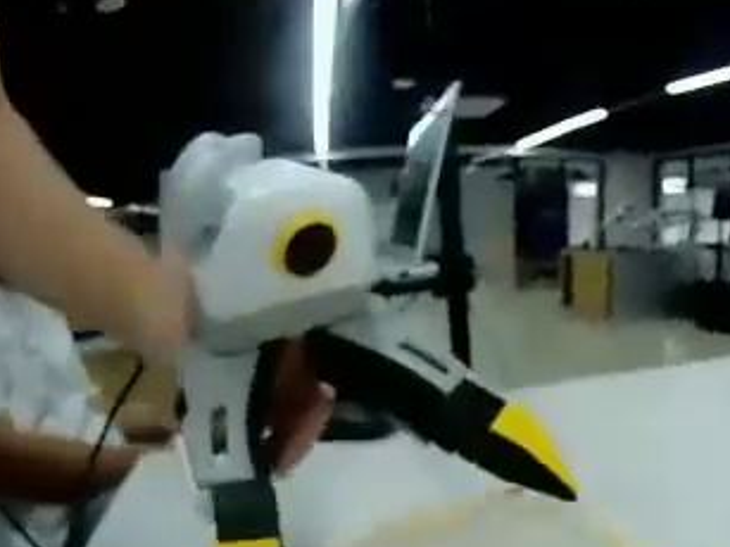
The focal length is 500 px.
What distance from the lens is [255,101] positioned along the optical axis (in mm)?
4863

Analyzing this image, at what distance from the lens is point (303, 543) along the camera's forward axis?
1.025 ft

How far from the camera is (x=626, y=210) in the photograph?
16.091ft

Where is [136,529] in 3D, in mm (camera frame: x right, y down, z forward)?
(-209, 189, 359)

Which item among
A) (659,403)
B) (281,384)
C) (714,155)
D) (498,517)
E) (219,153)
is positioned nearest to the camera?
(219,153)

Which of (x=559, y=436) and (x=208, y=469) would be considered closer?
(x=208, y=469)

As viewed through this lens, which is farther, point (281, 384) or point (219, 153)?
point (281, 384)

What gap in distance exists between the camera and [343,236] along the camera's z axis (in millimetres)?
213

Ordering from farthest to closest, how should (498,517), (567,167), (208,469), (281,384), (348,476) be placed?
(567,167), (348,476), (498,517), (281,384), (208,469)

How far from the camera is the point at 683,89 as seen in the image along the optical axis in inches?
165.22

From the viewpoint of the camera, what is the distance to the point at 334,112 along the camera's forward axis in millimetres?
5466

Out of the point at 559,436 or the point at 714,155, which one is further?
the point at 714,155

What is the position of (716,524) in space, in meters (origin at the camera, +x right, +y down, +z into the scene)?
(0.227, 0.160, 0.240)

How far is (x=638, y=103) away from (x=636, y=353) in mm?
3001

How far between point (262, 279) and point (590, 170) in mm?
5610

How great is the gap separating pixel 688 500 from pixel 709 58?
16.252 ft

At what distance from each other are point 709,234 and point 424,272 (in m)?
4.860

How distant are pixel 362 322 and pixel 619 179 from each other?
5626 mm

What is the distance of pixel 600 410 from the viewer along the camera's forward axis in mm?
481

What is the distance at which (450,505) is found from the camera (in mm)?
336

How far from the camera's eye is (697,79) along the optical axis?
391.6 cm

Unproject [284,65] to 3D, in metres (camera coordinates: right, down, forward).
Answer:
(-0.833, -1.870, 4.264)

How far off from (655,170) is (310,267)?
567.9cm
